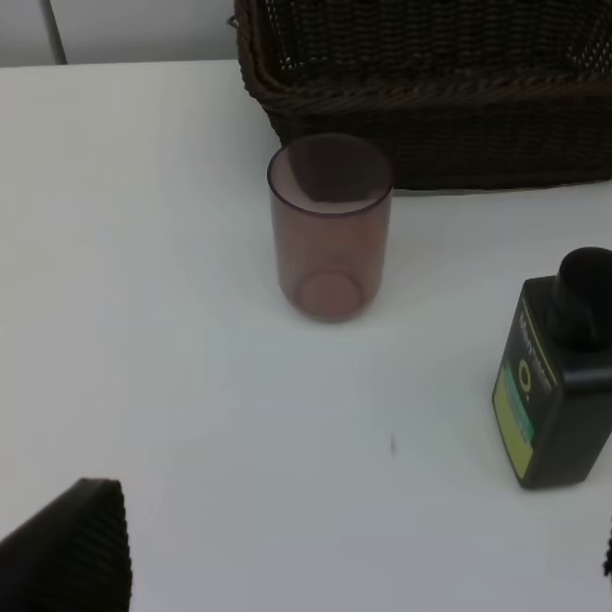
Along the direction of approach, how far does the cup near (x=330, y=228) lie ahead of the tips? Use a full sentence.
For the fingertips to be even with the cup near (x=330, y=228), the arm must advance 28.5 cm.
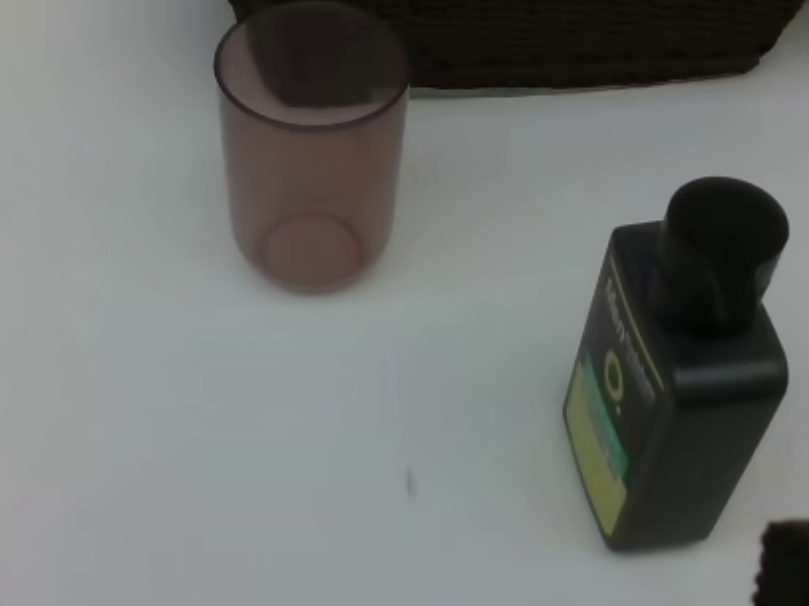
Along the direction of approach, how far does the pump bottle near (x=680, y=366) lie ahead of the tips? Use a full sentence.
For the fingertips to be even with the pump bottle near (x=680, y=366), the arm must advance 19.4 cm.
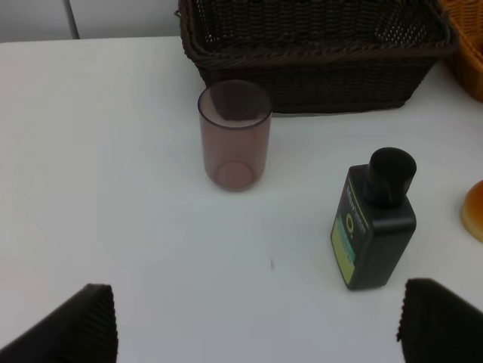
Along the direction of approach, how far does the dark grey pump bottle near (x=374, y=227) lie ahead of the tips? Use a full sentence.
For the fingertips to be even with the dark grey pump bottle near (x=374, y=227), the arm must advance 19.0 cm.
